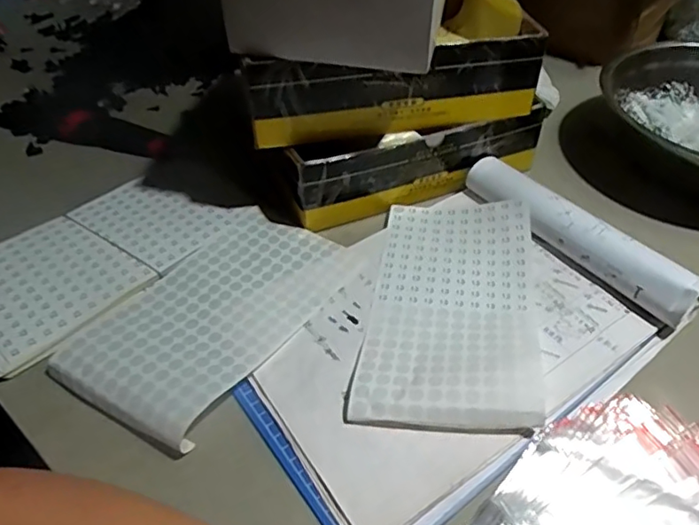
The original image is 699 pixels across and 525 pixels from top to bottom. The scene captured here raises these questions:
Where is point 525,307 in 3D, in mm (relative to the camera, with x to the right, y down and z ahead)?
(135, 34, 417)

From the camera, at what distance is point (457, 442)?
0.350m

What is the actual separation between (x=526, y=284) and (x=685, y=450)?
157mm

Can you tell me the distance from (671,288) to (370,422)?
0.780ft

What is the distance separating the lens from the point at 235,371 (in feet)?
1.238

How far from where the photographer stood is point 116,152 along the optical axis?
22.61 inches

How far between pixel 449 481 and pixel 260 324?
173 mm

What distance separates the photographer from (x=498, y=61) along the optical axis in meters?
0.444

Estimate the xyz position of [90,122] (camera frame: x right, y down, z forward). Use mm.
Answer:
(-260, -141, 576)

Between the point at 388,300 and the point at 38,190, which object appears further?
the point at 38,190

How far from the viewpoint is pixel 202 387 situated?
0.364m

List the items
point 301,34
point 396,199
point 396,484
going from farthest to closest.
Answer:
point 396,199 → point 301,34 → point 396,484

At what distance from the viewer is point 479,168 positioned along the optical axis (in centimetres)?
50.2

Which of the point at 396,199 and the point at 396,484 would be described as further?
the point at 396,199

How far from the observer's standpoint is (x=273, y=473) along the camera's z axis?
0.408 metres

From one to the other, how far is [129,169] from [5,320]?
0.689 feet

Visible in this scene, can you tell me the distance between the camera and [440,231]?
480 millimetres

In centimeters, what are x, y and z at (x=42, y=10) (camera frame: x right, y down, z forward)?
(-40.2, -33.1, 75.4)

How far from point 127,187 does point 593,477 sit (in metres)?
0.445

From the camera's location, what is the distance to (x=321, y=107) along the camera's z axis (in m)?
0.436

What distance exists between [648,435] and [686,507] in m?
0.043

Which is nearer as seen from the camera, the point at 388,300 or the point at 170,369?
the point at 170,369

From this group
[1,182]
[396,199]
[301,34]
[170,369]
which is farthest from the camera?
[1,182]
